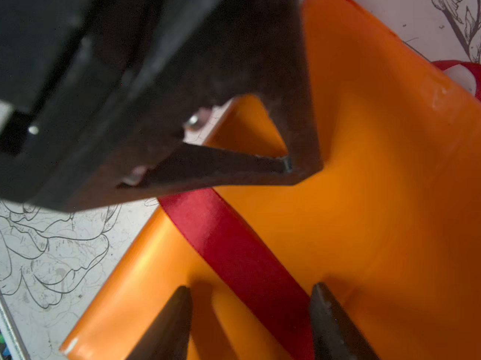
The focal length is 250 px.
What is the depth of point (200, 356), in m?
0.10
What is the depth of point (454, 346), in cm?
9.4
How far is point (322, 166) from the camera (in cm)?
9.2
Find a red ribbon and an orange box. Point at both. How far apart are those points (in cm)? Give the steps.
Red ribbon: pixel (233, 247), depth ≈ 9.5 cm
Orange box: pixel (421, 208), depth ≈ 9.6 cm
Offset in the image plane ≈ 7.3 cm
Depth offset = 9.6 − 9.5 = 0.1 cm
Total distance = √(offset in the image plane² + depth offset²) = √(7.3² + 0.1²) = 7.3 cm
